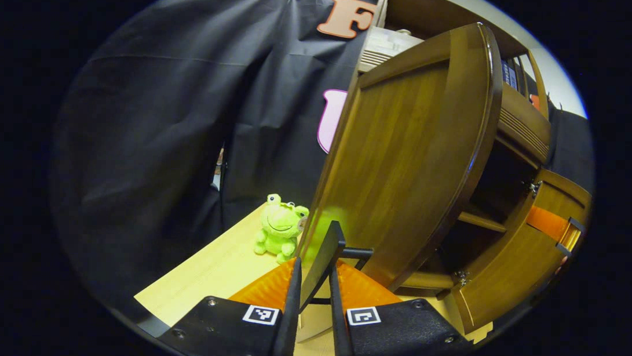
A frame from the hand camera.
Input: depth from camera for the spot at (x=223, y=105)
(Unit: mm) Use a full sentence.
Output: The z-distance from the camera to the spot at (x=223, y=105) is 450 millimetres.
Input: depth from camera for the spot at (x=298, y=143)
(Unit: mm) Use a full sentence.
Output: The z-distance from the camera to the spot at (x=298, y=143) is 662 millimetres.
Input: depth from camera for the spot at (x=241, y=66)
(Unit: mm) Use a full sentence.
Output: The z-distance from the camera to the spot at (x=241, y=66) is 428 millimetres.
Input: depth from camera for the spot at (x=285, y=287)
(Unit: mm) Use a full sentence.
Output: The z-distance from the camera to the spot at (x=285, y=287) is 88 millimetres.
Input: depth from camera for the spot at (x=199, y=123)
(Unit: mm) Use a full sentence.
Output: The z-distance from the camera to the spot at (x=199, y=123) is 410 millimetres.
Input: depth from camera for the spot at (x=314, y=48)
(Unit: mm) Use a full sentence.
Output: The z-distance from the camera to the spot at (x=314, y=48) is 541 millimetres.
